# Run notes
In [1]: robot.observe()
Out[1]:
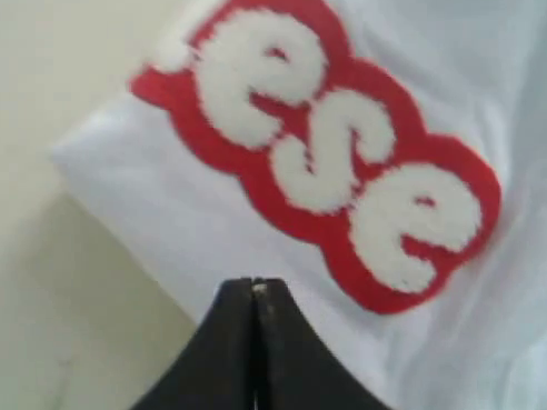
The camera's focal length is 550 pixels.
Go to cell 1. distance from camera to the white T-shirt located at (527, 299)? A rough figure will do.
219 millimeters.
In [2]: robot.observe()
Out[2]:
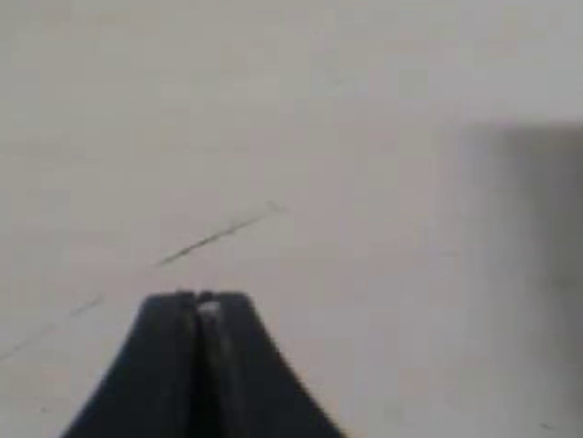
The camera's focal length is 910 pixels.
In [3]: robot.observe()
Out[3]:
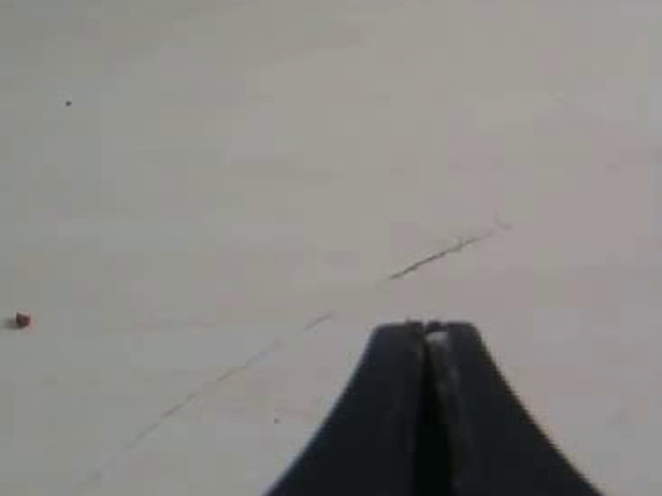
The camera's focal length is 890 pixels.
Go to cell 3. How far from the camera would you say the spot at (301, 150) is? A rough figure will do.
I'd estimate 458 millimeters.
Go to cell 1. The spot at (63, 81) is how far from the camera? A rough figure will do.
242 millimeters.
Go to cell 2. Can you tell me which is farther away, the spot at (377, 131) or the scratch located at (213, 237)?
The more distant is the spot at (377, 131).
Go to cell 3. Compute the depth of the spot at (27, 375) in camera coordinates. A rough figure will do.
364 millimeters, roughly.
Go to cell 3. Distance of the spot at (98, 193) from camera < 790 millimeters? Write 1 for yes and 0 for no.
1
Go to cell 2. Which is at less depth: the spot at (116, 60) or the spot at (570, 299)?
I'd say the spot at (570, 299).
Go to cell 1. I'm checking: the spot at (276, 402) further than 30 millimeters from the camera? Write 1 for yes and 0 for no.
1
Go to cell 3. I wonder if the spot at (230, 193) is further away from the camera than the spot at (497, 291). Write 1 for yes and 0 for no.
1
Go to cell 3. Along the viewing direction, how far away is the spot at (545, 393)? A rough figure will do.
Depth: 322 millimeters.
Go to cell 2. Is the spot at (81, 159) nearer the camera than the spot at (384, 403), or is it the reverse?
Closer: the spot at (384, 403)
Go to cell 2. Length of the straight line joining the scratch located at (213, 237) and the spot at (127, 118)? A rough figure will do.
Estimated: 101 millimeters.
